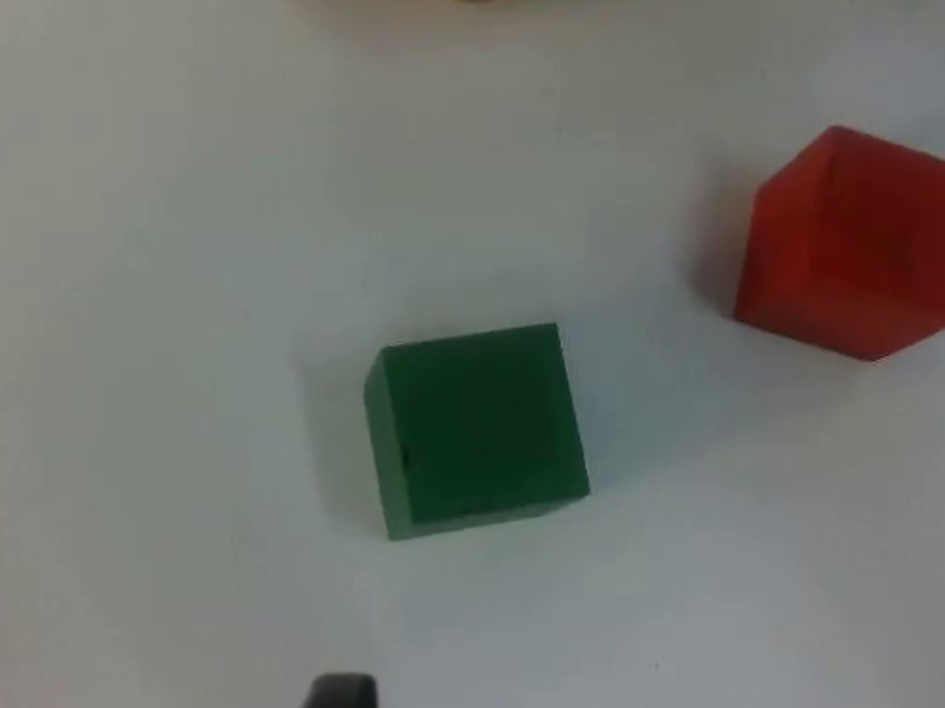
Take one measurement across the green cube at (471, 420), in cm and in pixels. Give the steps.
True span ≈ 5.1 cm
Opposite edges: (457, 338), (490, 522)
Apparent span = √((490 − 457)² + (522 − 338)²) = 187 px
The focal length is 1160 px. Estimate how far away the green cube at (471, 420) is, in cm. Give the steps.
Depth = focal length × true span ÷ apparent span = 1160 × 5.1 ÷ 187 = 31.6 cm
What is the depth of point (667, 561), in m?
0.36
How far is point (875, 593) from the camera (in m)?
0.37
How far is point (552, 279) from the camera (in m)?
0.37
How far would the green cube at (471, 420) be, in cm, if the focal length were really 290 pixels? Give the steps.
Depth = focal length × true span ÷ apparent span = 290 × 5.1 ÷ 187 = 7.9 cm
